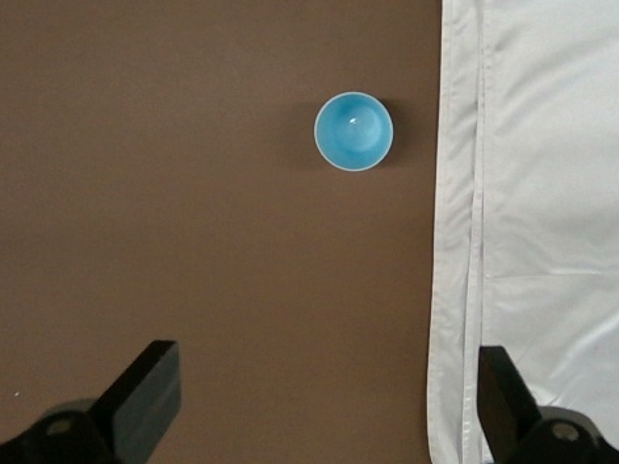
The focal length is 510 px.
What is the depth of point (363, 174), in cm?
58.4
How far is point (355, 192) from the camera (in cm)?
58.7
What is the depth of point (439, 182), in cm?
57.8
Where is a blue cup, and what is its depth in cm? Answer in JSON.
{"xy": [352, 128], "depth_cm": 57.5}
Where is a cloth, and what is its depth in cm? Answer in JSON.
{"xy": [607, 226], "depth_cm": 57.4}
